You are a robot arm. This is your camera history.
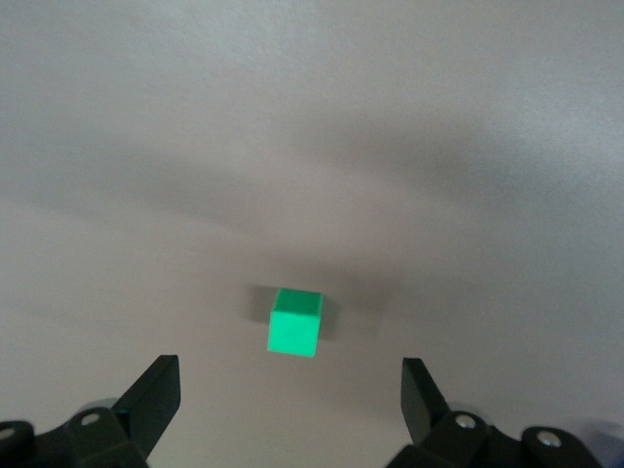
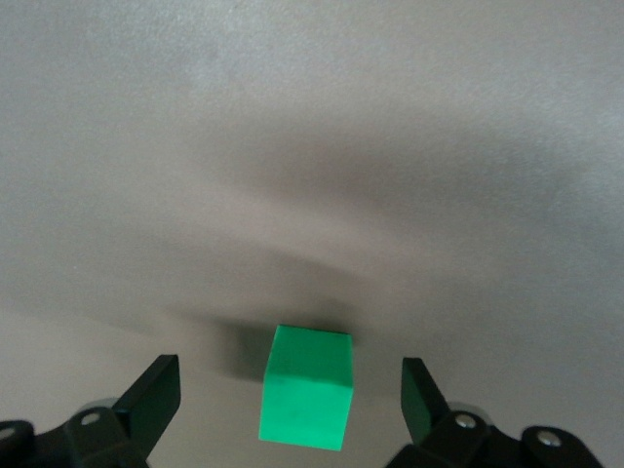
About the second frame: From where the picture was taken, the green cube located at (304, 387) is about 14.1cm away.
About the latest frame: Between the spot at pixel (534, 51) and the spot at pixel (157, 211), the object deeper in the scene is the spot at pixel (157, 211).
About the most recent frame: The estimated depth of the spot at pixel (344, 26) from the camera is 12.5cm.
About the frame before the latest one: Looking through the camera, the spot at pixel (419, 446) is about 8.8cm away.
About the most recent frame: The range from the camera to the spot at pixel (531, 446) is 9.3cm.
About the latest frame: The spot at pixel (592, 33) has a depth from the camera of 12.0cm.
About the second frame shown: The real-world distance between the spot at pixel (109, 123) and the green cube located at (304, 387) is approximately 12.5cm.
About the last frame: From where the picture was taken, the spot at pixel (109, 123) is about 14.4cm away.
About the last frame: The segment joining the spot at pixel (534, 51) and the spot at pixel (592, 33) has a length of 1.7cm.
